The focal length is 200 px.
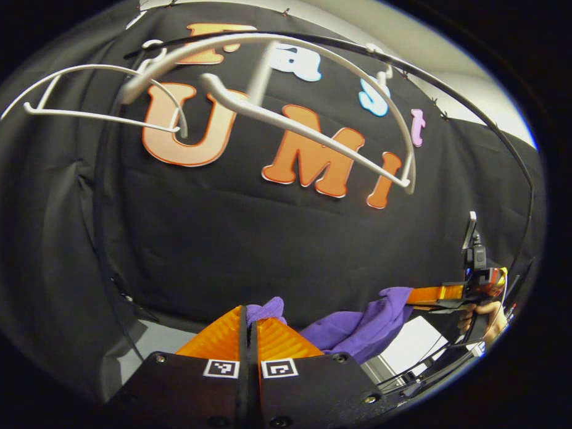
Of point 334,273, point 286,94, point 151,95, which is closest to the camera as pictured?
point 151,95

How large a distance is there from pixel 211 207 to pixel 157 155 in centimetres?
26.8

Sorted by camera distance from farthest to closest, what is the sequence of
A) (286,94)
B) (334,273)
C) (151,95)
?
(334,273)
(286,94)
(151,95)

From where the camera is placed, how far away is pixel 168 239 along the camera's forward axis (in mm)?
617

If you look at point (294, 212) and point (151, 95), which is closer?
point (151, 95)

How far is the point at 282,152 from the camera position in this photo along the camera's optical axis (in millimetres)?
618

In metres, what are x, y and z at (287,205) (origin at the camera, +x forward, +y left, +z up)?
(0.696, -0.005, 0.037)

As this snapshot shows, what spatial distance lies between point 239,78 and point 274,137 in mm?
263

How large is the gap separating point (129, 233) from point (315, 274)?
821 mm

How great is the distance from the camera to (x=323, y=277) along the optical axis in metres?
0.896

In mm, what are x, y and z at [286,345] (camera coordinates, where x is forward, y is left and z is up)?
(83, -4, -79)

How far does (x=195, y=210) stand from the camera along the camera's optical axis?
1.991ft

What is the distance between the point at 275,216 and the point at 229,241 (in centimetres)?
19.7

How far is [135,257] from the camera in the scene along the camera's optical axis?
1.991ft

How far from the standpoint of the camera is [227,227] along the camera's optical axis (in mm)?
663

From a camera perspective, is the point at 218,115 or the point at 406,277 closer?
the point at 218,115

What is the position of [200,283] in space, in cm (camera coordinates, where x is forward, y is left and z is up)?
(72.6, 34.7, -33.5)

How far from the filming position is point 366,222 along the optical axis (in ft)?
2.790

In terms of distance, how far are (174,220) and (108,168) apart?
0.335 metres

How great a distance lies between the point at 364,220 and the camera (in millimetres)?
843

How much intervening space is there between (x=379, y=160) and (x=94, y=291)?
4.302 feet

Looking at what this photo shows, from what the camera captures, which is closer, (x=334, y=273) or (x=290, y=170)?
(x=290, y=170)

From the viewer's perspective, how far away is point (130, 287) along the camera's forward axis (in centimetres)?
63.8
